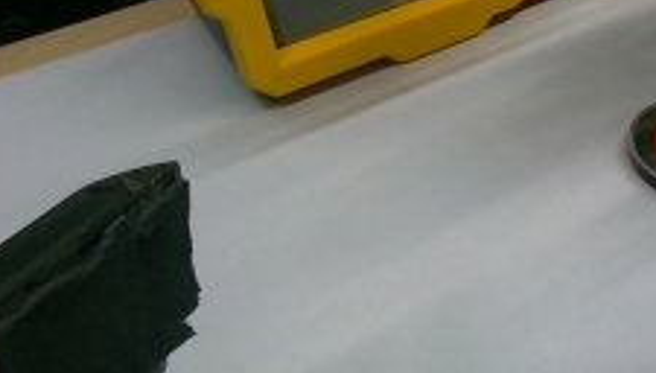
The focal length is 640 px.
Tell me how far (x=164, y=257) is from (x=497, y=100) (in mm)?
227

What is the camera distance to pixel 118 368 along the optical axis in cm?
8.0

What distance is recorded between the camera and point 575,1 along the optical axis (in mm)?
341

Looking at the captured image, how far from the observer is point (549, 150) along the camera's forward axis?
254mm

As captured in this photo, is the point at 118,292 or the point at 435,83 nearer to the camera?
the point at 118,292

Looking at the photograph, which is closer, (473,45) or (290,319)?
(290,319)

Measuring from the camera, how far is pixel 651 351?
0.587 feet

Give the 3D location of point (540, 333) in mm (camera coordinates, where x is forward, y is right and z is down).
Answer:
(193, 67, 47)

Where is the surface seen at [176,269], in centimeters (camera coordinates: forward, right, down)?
(9.2, -2.0, 1.1)

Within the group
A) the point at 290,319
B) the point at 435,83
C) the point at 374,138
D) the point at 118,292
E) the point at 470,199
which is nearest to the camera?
the point at 118,292

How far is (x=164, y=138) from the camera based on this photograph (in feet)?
1.037

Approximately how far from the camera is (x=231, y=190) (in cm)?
27.8

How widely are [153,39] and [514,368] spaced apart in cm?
29.9

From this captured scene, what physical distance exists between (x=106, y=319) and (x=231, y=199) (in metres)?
0.196

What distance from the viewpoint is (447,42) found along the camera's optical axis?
32.7 cm

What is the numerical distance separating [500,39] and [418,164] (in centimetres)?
10.7

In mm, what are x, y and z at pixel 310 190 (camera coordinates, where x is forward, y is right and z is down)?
(267, -6, 2)

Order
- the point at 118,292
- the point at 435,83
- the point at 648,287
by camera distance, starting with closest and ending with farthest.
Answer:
the point at 118,292 → the point at 648,287 → the point at 435,83

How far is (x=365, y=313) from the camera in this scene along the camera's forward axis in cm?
21.4

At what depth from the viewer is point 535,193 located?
0.237m

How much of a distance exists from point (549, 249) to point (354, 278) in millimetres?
70

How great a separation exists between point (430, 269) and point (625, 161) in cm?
9.4

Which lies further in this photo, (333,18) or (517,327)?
(333,18)
